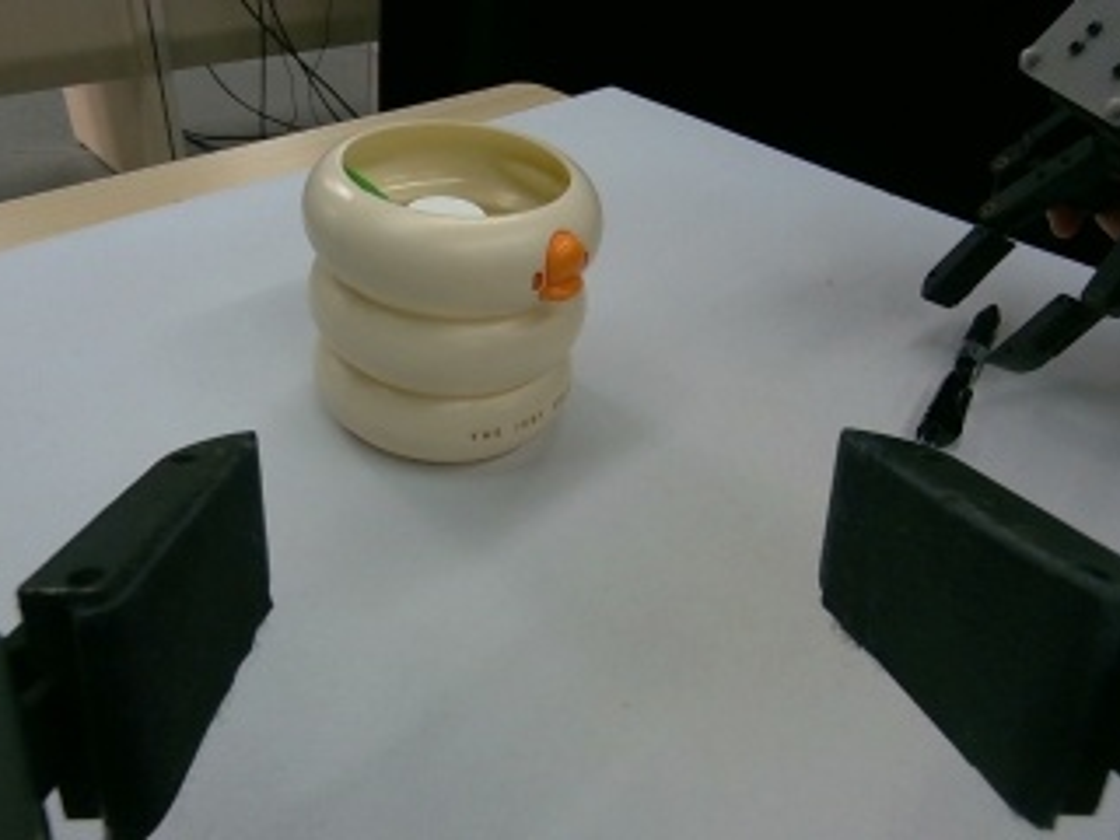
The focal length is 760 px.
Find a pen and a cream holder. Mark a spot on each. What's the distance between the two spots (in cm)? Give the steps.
Pen: pixel (943, 425), depth ≈ 32.0 cm
Cream holder: pixel (446, 288), depth ≈ 23.0 cm
Offset across the image ≈ 21.1 cm
Depth offset = 32.0 - 23.0 = 9.0 cm
Straight-line distance = √(offset across the image² + depth offset²) = √(21.1² + 9.0²) = 22.9 cm
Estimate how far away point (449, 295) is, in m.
0.232
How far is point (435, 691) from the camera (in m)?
0.216
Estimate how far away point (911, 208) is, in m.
0.513
